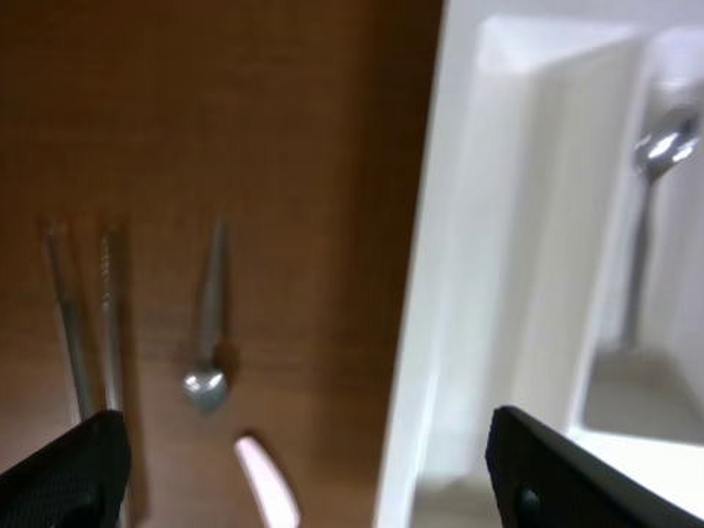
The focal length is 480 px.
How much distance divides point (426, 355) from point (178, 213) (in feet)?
0.570

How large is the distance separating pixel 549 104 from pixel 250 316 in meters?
0.216

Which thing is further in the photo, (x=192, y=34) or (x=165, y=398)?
(x=165, y=398)

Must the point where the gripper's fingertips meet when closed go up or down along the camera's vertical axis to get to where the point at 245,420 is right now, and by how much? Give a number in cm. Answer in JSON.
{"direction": "down", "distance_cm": 7.1}

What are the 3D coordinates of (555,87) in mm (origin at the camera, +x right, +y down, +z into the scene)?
(111, -97, 271)

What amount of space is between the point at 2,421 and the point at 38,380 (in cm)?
4.5

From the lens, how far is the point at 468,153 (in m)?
0.284

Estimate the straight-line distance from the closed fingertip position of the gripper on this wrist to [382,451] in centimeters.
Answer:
23.9

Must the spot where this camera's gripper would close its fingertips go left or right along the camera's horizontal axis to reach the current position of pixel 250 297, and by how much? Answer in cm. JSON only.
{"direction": "left", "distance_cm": 5.7}

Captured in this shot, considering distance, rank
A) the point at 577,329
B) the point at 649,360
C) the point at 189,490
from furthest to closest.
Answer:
the point at 189,490
the point at 649,360
the point at 577,329

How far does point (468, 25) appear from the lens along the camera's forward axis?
23.4 centimetres

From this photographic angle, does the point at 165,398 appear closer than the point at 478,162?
No

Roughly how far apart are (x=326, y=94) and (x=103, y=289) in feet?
0.627

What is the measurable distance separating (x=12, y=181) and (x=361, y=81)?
0.768ft

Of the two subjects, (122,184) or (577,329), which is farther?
(122,184)

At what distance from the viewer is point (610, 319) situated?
0.297 m

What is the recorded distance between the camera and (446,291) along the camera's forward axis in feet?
0.973

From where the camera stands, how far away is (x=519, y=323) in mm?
299

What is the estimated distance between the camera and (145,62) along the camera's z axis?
0.921 feet

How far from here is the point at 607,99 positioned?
0.795ft

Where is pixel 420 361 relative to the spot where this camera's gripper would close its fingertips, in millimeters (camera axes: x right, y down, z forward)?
(44, 17, 158)

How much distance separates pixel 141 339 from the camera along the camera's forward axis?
0.307 metres

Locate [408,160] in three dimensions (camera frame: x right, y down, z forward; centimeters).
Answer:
(3.3, -6.1, 28.7)

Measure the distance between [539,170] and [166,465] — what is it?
1.010 feet

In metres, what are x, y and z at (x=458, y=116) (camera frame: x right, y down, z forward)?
(0.052, -0.072, 0.239)

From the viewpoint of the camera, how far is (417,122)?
28.3 cm

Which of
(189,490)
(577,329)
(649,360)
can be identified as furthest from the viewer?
(189,490)
